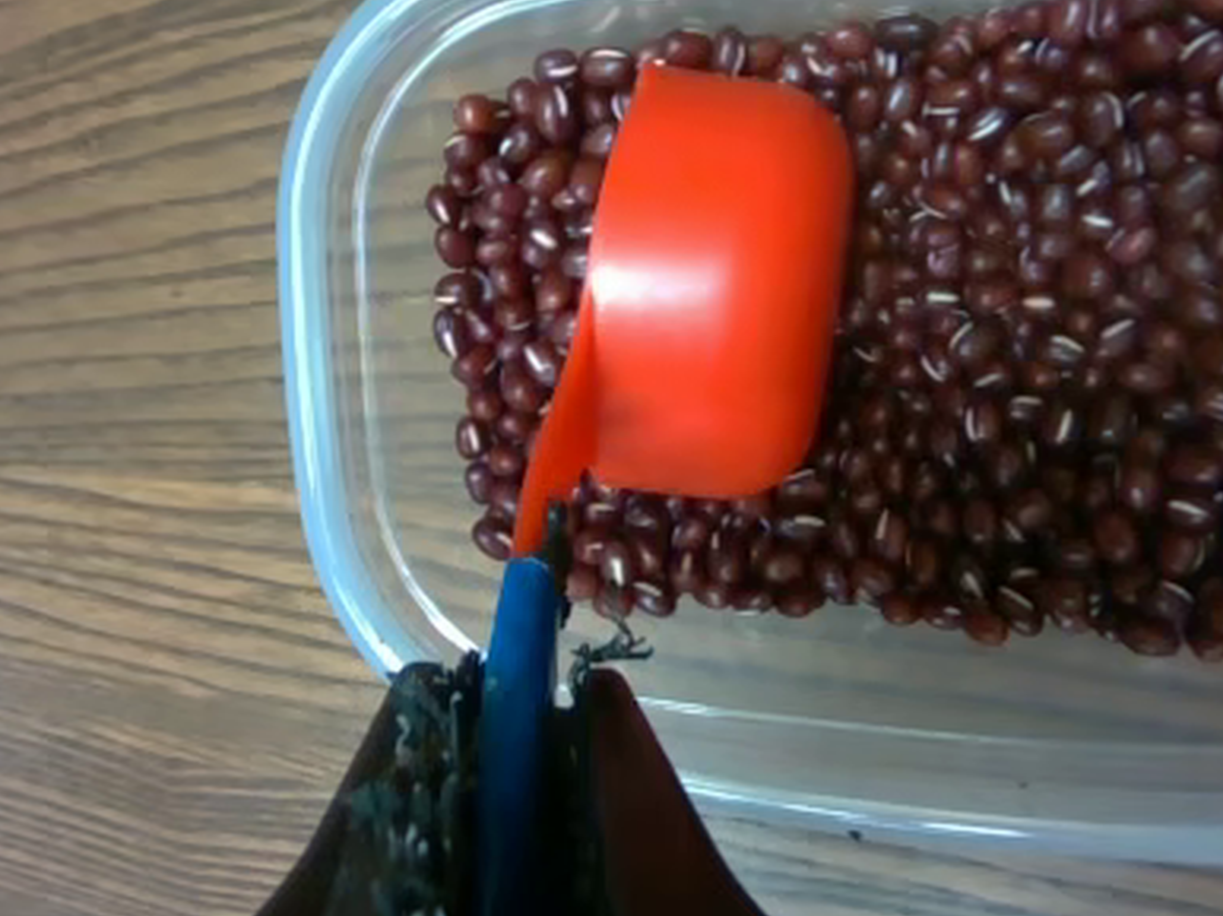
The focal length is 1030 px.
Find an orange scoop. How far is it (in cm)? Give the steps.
Location: (685, 407)
Opposite edges: (660, 490), (768, 82)
Size in the image = √((768 − 660)² + (490 − 82)²) = 422 px
Actual size ≈ 6.0 cm
Distance from the camera = focal length × actual size ÷ size in the image = 1030 × 6.0 ÷ 422 = 14.6 cm
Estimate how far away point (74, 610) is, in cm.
26.6
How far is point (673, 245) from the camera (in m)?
0.136
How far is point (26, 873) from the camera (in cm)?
28.2
